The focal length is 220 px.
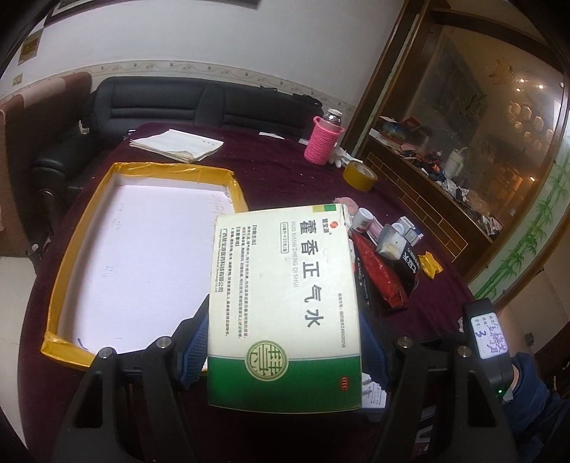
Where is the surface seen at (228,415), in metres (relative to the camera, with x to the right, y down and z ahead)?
(-0.050, 0.157, 0.143)

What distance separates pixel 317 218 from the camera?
105 mm

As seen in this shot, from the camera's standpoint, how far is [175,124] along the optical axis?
0.573 m

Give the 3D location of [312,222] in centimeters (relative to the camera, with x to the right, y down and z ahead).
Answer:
(1.3, -0.8, 10.5)

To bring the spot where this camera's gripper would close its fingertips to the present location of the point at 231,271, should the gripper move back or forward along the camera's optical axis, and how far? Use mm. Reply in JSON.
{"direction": "back", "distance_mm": 30}

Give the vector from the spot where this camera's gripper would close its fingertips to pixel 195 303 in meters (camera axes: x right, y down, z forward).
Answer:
(-0.096, 0.034, 0.084)

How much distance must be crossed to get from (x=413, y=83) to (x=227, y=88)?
1.445 m

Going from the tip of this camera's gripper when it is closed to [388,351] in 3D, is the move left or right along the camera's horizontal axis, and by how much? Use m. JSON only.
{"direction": "right", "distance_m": 0.040}

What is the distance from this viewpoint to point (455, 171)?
1.025 metres

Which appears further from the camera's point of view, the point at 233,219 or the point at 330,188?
the point at 330,188

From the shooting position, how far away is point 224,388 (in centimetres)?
7.9

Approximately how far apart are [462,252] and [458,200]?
0.967ft

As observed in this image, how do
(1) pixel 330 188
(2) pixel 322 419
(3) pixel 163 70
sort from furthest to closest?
(3) pixel 163 70
(1) pixel 330 188
(2) pixel 322 419

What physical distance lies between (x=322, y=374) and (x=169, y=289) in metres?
0.198

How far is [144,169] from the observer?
0.304 metres

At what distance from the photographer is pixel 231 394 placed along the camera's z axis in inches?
3.06

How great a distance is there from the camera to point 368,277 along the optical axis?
324 millimetres

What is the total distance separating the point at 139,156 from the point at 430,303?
682 mm

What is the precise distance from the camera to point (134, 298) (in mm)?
186

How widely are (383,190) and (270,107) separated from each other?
1.150 meters

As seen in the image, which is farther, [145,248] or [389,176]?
[389,176]

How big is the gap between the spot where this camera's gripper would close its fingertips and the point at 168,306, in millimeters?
144

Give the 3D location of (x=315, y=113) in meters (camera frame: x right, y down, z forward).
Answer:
(0.245, -1.024, 1.560)

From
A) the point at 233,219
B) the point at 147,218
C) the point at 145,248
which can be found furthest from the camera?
the point at 147,218

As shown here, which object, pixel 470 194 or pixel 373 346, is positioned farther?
pixel 470 194

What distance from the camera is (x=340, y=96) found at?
168.6 centimetres

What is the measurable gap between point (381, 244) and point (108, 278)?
389 mm
